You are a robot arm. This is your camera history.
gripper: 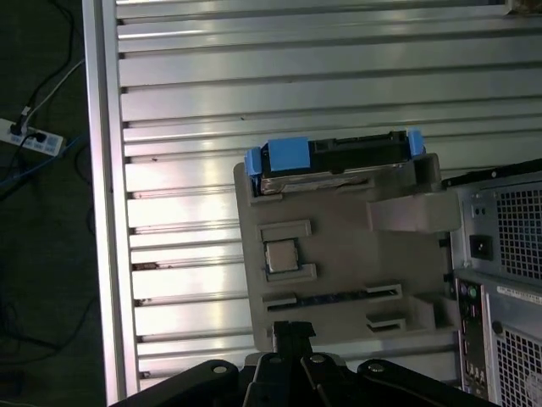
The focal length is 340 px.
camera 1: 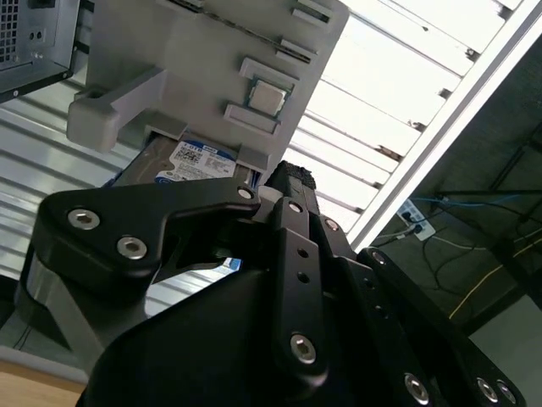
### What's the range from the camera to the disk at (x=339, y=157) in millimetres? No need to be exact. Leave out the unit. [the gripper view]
223

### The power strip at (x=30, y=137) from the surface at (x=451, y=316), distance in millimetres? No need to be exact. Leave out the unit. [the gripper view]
1373

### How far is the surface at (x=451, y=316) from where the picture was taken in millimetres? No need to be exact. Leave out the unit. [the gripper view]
337

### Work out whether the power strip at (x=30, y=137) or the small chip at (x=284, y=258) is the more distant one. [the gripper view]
power strip

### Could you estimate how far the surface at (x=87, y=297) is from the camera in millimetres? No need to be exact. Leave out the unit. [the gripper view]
1193

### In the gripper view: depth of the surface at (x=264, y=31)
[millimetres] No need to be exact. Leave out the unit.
382

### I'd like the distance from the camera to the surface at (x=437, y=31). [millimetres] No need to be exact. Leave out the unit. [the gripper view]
386

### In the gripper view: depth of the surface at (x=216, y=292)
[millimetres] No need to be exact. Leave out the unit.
373

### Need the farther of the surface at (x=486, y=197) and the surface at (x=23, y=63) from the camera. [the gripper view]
surface at (x=23, y=63)

